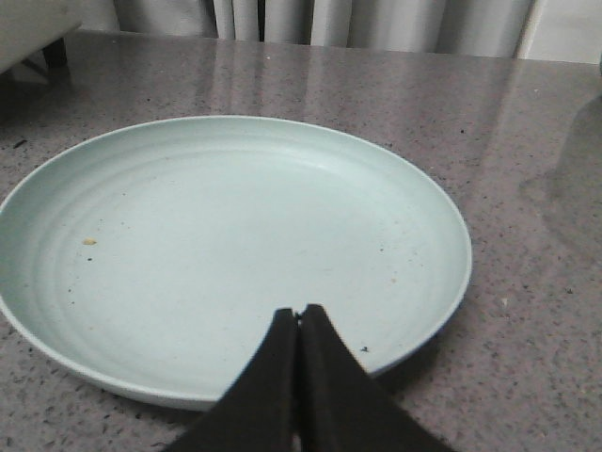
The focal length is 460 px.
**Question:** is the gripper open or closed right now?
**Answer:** it looks closed, with the dark tips touching each other.

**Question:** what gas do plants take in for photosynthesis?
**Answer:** carbon dioxide

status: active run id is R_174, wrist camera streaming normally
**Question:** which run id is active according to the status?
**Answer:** the active run id is R_174.

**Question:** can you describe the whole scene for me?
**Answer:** a pale green oval plate or tray sits on a speckled grey-brown stone-look counter. it's empty apart from a tiny yellowish speck on the left side. dark gripper tips poke in at the bottom, and there's a pale object at the top left corner.

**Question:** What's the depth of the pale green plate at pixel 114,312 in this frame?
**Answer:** In this image, the depth of the pale green plate at pixel 114,312 is roughly 18.2 cm.

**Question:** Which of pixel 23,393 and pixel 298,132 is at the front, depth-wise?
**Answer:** Of pixel 23,393 and pixel 298,132, nearest the camera position is pixel 23,393.

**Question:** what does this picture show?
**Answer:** it shows a light green plate-like dish on a speckled countertop, with the dark tips of a gripper in front of it.

